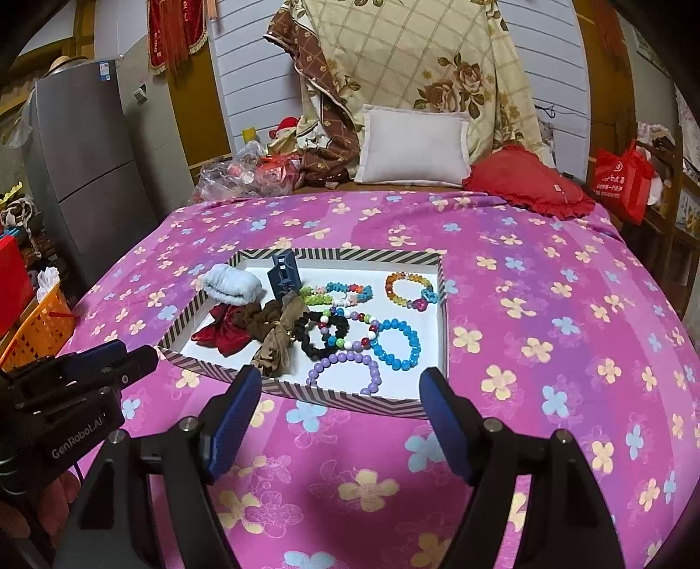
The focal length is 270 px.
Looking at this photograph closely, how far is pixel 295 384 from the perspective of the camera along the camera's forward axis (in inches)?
8.67

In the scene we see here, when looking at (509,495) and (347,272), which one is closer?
(509,495)

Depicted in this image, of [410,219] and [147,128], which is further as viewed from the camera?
[147,128]

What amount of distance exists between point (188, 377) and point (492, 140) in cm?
113.5

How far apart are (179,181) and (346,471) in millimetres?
1790

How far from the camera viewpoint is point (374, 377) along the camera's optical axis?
9.83 inches

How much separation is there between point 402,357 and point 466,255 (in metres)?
0.236

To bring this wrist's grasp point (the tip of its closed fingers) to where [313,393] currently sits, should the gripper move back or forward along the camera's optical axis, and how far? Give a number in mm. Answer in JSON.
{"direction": "forward", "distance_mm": 94}

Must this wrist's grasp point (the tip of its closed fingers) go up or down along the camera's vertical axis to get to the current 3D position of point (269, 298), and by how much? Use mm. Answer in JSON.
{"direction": "up", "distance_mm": 38}

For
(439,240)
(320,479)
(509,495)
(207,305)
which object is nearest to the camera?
(509,495)

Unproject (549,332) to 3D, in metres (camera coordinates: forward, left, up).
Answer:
(0.254, -0.263, -0.041)

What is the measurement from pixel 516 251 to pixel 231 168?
1.013 m

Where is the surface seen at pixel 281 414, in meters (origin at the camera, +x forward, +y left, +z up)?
(0.238, 0.054, -0.111)

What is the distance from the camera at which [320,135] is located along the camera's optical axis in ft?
2.922

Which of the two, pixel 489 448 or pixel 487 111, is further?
pixel 487 111

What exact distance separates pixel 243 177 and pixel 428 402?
1.052 m

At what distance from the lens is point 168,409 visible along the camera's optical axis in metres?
0.248

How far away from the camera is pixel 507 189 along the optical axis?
57.5cm

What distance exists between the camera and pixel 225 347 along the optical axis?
29.7 cm

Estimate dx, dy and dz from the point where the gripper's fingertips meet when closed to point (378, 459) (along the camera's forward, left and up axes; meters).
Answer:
(0.064, -0.033, -0.097)

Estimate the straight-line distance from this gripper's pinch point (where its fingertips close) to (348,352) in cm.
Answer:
14.8

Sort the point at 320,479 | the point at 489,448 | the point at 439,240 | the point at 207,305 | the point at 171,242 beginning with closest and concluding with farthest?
1. the point at 489,448
2. the point at 320,479
3. the point at 207,305
4. the point at 439,240
5. the point at 171,242

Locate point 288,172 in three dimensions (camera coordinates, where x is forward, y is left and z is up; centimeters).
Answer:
(90.1, 18.3, 47.0)

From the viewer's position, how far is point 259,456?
205 millimetres

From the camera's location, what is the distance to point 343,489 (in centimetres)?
17.6

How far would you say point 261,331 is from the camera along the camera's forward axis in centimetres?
29.5

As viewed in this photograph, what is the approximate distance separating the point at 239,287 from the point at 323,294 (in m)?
0.117
